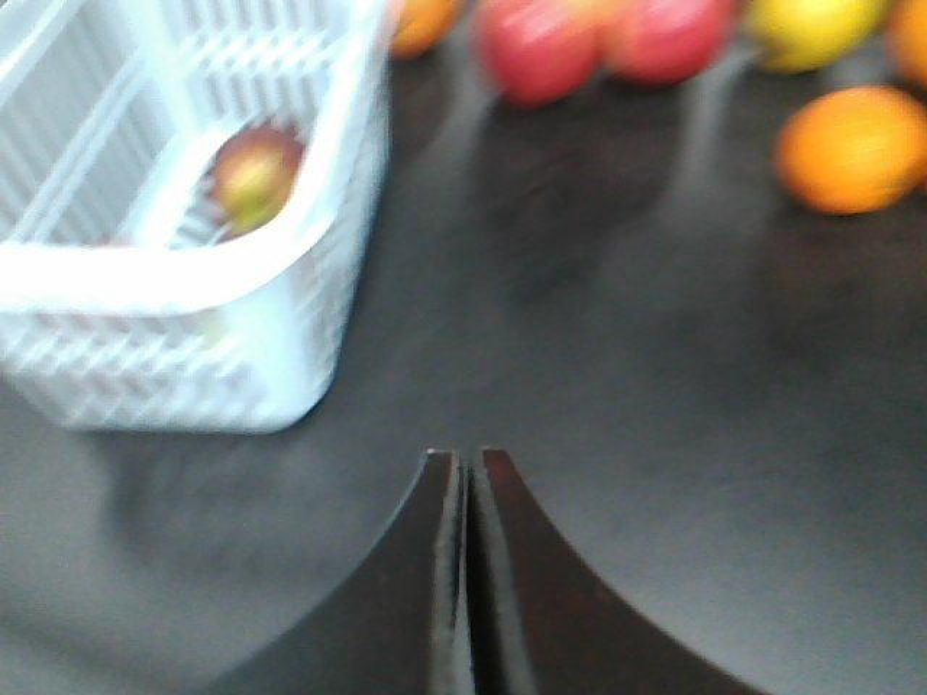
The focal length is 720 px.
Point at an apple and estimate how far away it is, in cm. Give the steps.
Location: (536, 47)
Edges: (477, 54), (598, 54)
Size in the image = 598 - 477 = 121 px
True size ≈ 8.0 cm
Depth = focal length · true size / size in the image = 720 · 8.0 / 121 = 47.6 cm
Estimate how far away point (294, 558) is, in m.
0.347
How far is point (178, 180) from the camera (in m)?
0.510
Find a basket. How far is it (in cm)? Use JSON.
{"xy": [139, 325], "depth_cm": 30.5}
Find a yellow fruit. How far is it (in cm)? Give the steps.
Location: (800, 35)
Edges: (751, 36), (866, 36)
Size in the image = 866 - 751 = 115 px
True size ≈ 7.5 cm
Depth = focal length · true size / size in the image = 720 · 7.5 / 115 = 47.0 cm
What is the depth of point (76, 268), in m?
0.268
